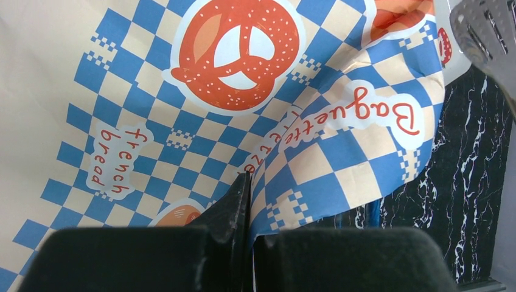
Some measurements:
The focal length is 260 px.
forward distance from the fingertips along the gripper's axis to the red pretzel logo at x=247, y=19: 0.050 meters
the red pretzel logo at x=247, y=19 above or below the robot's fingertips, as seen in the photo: above
